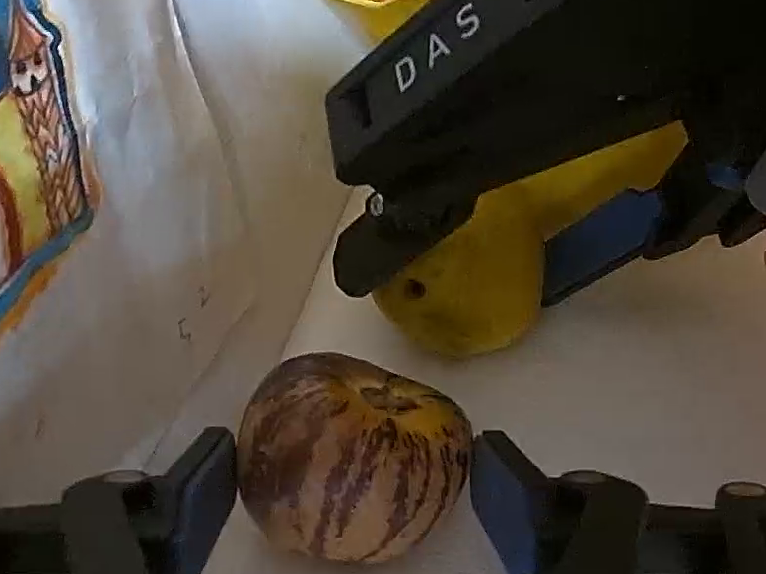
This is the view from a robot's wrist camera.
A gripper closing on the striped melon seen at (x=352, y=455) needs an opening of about 44 mm.
